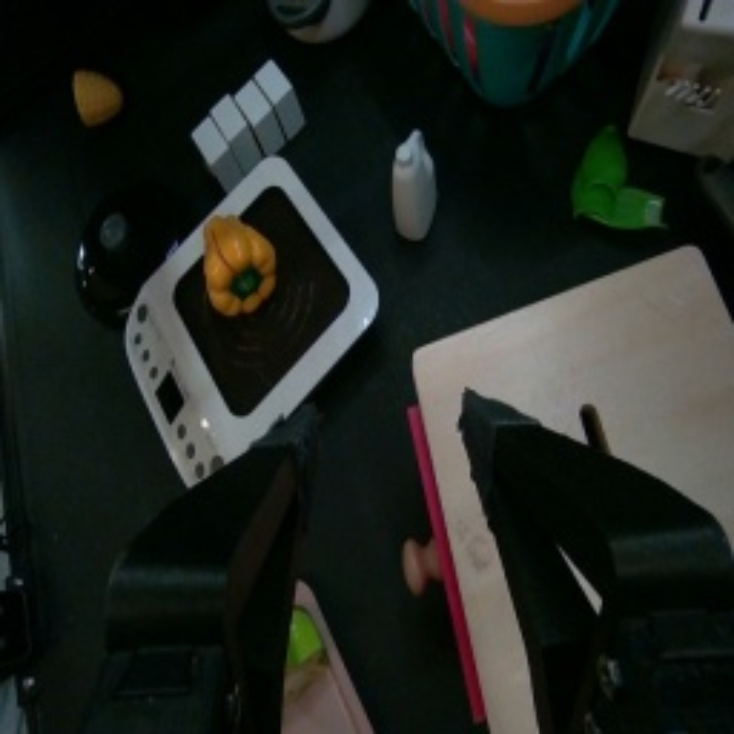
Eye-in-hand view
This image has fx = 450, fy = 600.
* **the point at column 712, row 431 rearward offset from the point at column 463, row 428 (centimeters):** 5.8
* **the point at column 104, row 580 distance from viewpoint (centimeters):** 35.1
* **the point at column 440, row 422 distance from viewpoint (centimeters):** 22.5
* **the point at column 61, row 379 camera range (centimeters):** 40.5
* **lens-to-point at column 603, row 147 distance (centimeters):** 35.2
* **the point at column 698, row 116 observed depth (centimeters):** 31.7
